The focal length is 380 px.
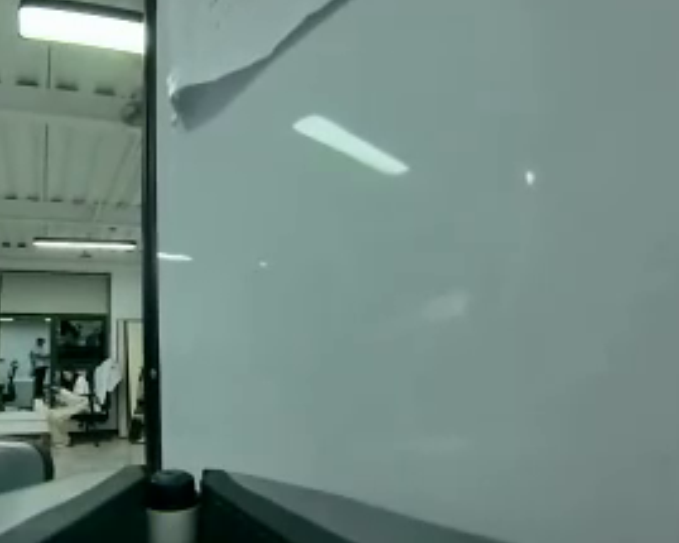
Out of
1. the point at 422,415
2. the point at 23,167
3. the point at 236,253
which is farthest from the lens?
the point at 23,167

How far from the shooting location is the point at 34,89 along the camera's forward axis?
1.674 meters

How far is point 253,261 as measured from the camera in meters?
0.144

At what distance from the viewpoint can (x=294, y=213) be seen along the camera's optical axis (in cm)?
13.1

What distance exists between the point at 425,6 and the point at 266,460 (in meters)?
0.152

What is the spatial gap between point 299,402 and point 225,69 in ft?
0.498

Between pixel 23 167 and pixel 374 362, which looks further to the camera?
pixel 23 167

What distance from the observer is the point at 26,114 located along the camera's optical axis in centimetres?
164.7

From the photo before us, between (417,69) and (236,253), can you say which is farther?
(236,253)

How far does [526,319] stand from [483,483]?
36 millimetres

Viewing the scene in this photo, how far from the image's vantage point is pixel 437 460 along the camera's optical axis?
89 millimetres

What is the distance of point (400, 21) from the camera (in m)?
0.103

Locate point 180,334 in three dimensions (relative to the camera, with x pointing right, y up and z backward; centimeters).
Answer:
(-8.0, -3.3, -18.4)

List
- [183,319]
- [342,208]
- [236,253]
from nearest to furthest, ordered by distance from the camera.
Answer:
1. [342,208]
2. [236,253]
3. [183,319]

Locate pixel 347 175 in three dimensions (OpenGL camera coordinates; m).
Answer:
(0.003, 0.028, -0.116)

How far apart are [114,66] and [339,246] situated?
7.926 ft

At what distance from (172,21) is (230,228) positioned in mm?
178

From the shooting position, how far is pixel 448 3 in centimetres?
9.3

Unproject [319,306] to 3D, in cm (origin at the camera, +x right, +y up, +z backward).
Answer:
(-0.6, -1.1, -12.0)

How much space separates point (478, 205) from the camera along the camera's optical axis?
8.9 centimetres

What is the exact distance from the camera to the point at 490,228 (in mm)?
87

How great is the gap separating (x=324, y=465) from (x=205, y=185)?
0.438 feet
